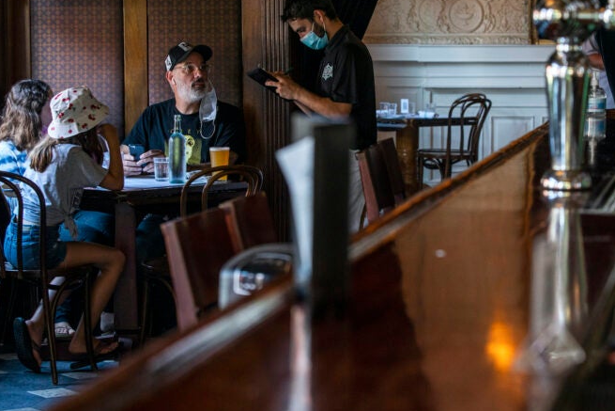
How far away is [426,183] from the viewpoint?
9.07 meters

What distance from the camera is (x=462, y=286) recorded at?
4.30ft

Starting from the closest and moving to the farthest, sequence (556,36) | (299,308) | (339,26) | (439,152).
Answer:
(299,308)
(556,36)
(339,26)
(439,152)

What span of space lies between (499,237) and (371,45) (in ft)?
24.7

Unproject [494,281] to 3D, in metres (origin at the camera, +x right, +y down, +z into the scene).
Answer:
(0.25, 0.10, 1.33)

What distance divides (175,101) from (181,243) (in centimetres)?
416

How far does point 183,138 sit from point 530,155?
2006 mm

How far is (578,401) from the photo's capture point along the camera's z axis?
87 cm

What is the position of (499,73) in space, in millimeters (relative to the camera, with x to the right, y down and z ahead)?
(1720, -1180, 9021)

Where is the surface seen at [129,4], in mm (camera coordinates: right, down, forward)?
(-1064, -1199, 6031)

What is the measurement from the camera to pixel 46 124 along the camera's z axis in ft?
19.6

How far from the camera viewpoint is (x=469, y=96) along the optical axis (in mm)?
8258

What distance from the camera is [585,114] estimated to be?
225cm

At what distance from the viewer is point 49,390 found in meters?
4.22

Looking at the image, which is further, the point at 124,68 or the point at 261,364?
the point at 124,68

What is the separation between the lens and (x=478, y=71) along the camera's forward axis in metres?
9.02

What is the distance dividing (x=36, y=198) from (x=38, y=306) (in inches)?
27.3

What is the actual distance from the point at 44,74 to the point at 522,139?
334 cm

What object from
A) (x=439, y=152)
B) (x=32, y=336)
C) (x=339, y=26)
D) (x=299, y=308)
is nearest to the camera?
(x=299, y=308)

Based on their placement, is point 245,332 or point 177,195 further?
point 177,195

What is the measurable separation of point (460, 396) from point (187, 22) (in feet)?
17.4

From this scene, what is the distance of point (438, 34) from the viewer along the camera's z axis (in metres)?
9.04

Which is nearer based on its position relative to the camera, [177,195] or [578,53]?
[578,53]
